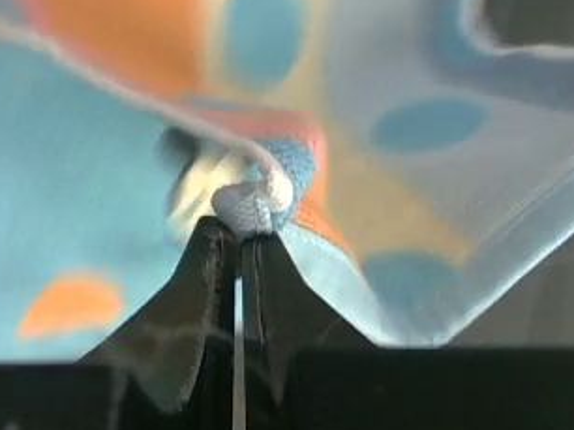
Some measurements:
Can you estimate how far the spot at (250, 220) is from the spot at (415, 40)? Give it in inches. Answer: 9 in.
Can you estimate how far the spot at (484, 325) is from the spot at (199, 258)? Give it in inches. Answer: 16 in.
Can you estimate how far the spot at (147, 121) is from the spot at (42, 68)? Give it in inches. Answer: 2 in.
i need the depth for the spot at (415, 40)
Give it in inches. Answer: 13 in.
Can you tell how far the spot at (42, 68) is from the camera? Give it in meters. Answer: 0.25 m.
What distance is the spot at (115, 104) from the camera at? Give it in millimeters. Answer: 266 mm.
